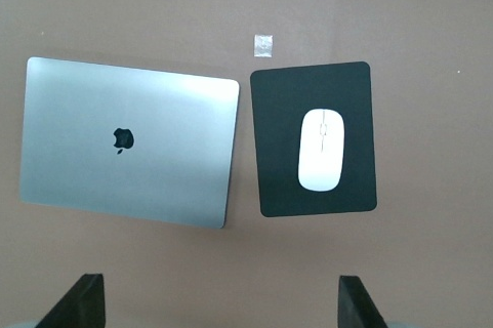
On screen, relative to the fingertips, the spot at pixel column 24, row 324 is lower.
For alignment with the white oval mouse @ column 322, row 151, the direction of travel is right.
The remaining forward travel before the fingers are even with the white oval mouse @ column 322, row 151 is 389 mm.
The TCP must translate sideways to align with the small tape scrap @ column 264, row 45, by 34 mm to the right.
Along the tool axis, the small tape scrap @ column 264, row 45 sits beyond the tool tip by 395 mm.
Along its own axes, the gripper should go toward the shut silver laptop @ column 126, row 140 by 160 mm to the left and 19 mm up.
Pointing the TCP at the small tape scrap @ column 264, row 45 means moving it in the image up.
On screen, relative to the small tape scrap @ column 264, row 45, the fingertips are lower.
